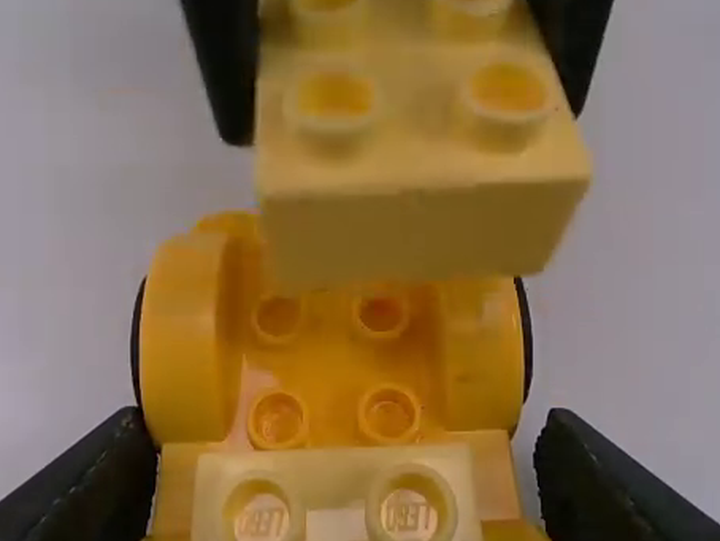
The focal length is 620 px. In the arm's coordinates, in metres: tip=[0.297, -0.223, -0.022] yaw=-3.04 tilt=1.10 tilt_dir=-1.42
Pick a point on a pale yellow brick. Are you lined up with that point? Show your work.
Pale yellow brick: pixel (340, 516)
Where the gripper would land if lowered straight down: (340, 444)
Offset right in the image ≈ 0.002 m
Offset up in the image ≈ -0.014 m
Image right, in the arm's axes = (cos(yaw), sin(yaw)) = (cos(-3.04), sin(-3.04)) = (-0.995, -0.101)
Image up, in the arm's axes = (-sin(yaw), cos(yaw)) = (0.101, -0.995)
Move = offset right × image right + offset up × image up = 0.002 × (-0.995, -0.101) + (-0.014) × (0.101, -0.995) = (-0.003, 0.014) m
Target = tip + move = (0.297, -0.223) + (-0.003, 0.014) = (0.294, -0.209) m
Distance to move = √((-0.003)² + 0.014²) = 0.014 m
Lined up (within 0.02 m)? 0.014 < 0.02, so yes
